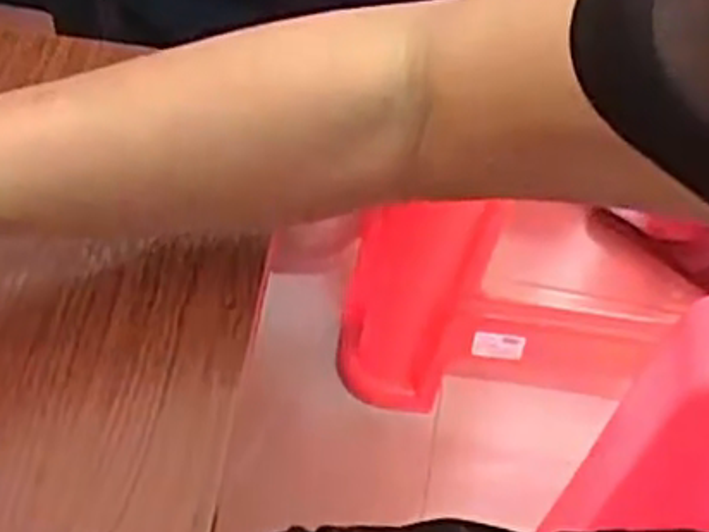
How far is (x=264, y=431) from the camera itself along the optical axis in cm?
102.2

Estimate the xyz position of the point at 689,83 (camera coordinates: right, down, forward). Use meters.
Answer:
(0.082, -0.045, 0.272)

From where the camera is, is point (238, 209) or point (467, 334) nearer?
point (238, 209)

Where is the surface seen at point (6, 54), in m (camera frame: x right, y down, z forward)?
(-0.161, -0.098, 0.479)

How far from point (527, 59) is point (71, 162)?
5.85 inches

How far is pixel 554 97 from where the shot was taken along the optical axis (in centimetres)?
31.1

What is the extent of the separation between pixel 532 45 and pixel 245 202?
0.115 m

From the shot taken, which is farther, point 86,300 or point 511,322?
point 511,322

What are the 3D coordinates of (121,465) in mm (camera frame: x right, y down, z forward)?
(-82, 70, 376)

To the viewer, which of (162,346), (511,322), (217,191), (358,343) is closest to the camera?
(217,191)

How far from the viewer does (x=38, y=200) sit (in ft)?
1.148

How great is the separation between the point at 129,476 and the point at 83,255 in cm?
9.6

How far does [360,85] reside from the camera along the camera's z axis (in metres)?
0.352

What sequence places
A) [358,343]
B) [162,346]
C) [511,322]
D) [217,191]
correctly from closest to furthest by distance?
[217,191] < [162,346] < [511,322] < [358,343]

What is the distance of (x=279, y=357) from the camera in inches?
42.30

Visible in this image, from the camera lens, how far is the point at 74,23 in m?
0.571

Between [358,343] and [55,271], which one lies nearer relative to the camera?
[55,271]

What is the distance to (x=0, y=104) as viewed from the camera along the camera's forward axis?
34.8 centimetres

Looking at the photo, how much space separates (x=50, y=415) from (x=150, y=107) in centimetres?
12.1

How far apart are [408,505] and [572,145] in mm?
710

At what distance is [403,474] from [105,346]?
0.625 meters

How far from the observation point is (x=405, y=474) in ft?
3.263

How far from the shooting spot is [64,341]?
404 mm
